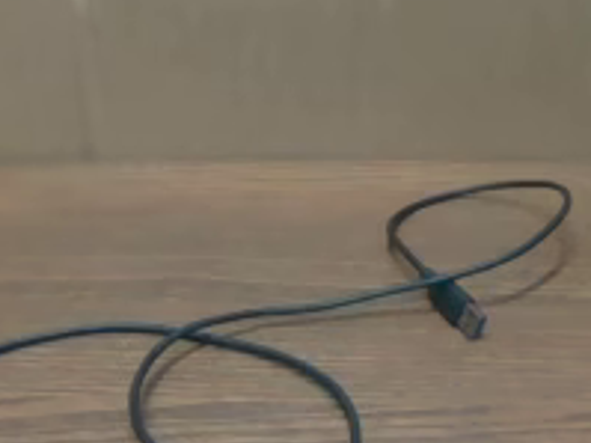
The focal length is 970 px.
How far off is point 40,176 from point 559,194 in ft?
1.081

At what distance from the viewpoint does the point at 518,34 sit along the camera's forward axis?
1.949ft

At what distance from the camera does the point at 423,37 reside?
599mm

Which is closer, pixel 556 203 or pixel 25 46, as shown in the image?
pixel 556 203

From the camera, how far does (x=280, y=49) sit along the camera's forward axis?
1.999ft

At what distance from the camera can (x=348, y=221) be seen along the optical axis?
22.06 inches

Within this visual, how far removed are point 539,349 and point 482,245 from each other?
100 mm

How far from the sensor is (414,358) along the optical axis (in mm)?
437

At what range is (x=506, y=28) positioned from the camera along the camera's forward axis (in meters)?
0.593

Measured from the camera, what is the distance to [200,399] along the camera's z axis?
414 millimetres

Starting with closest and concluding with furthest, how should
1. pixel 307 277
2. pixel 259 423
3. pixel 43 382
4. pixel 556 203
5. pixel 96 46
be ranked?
1. pixel 259 423
2. pixel 43 382
3. pixel 307 277
4. pixel 556 203
5. pixel 96 46

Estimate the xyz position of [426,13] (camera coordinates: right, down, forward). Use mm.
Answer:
(81, -128, 592)

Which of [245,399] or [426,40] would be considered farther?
[426,40]

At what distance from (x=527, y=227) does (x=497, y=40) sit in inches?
4.98

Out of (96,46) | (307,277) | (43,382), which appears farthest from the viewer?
(96,46)

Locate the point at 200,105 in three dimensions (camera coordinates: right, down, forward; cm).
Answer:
(-6.2, -7.6, 62.9)

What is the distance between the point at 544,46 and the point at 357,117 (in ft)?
0.411

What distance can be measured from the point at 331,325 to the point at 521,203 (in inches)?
6.77

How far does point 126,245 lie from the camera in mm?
541

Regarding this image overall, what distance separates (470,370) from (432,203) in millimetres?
166

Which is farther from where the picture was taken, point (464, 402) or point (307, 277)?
point (307, 277)

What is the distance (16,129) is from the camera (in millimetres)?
645

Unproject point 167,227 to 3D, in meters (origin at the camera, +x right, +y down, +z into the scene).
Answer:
(-0.073, 0.003, 0.558)
